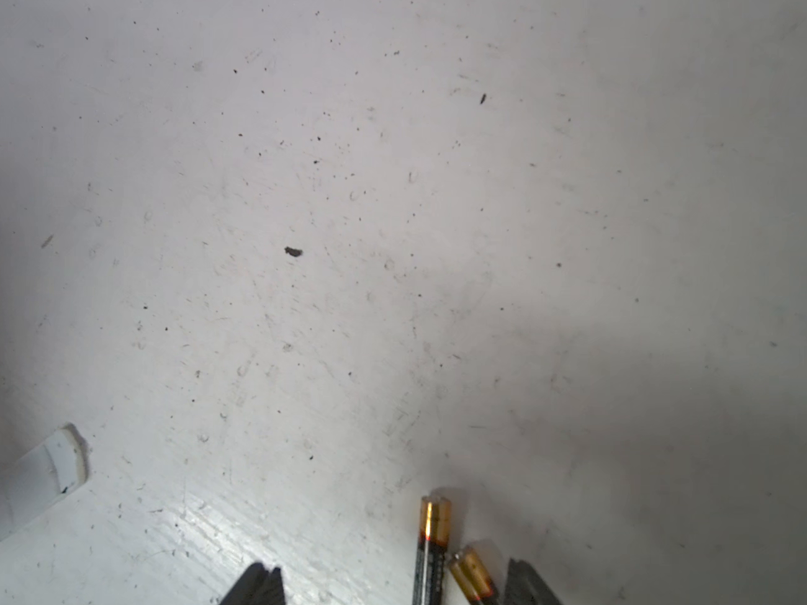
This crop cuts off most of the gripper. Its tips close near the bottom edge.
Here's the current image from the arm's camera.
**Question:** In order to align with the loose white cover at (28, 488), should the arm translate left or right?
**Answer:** left

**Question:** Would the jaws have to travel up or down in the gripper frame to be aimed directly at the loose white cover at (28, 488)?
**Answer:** down

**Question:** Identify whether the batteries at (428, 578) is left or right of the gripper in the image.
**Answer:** right

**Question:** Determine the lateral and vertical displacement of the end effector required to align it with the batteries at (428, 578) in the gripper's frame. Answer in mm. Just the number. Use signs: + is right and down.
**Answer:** (14, 36)

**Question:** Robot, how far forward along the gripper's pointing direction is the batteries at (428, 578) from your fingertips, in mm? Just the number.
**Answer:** 27

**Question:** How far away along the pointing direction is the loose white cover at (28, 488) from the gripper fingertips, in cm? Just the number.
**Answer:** 7.5

